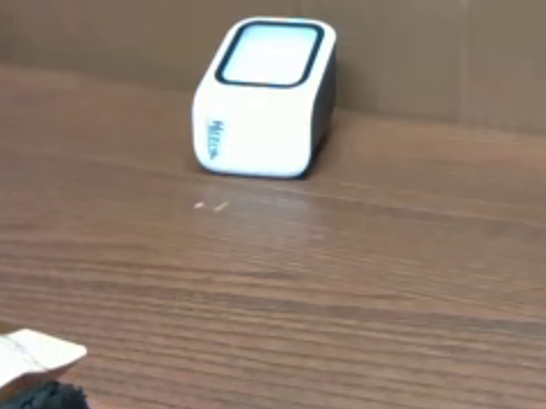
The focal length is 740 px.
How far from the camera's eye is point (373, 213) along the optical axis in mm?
507

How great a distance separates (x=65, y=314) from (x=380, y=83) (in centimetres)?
34.0

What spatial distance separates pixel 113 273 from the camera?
47.4cm

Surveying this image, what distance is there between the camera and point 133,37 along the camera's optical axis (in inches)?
30.22

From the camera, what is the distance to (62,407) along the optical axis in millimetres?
101

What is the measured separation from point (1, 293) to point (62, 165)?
0.163m

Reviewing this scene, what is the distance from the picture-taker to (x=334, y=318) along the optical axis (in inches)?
16.28

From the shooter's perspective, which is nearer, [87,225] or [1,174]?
[87,225]

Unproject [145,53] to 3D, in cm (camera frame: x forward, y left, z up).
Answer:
(76.9, 12.2, 15.0)

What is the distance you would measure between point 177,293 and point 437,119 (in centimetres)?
30.4

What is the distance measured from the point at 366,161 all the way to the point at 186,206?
0.141 metres

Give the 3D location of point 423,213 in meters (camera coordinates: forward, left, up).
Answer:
(0.501, -0.103, -0.007)

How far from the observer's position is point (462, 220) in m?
0.490

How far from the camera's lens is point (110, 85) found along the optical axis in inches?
30.29

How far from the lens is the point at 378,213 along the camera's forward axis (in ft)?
1.661

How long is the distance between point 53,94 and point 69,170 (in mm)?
173

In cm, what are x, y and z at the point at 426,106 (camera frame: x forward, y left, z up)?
(64.4, -13.5, 8.7)

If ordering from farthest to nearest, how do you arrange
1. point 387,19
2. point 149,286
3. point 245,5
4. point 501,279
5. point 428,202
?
point 245,5 → point 387,19 → point 428,202 → point 149,286 → point 501,279

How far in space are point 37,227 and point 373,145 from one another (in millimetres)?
250

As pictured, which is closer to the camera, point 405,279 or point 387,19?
point 405,279

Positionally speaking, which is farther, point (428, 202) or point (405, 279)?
point (428, 202)

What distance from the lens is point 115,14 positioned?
0.765 metres

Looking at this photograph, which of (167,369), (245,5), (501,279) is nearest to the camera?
(167,369)
